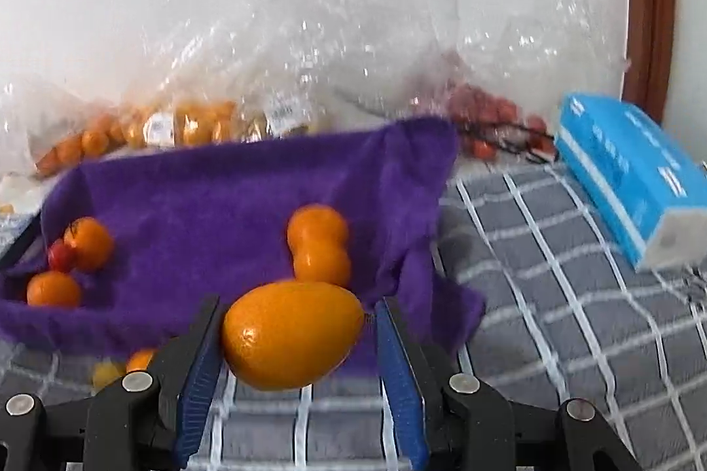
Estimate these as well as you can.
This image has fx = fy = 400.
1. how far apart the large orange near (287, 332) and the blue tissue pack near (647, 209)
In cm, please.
~23.7 centimeters
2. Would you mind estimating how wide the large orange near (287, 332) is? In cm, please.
~3.8 centimeters
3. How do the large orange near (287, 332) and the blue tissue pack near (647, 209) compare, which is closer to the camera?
The large orange
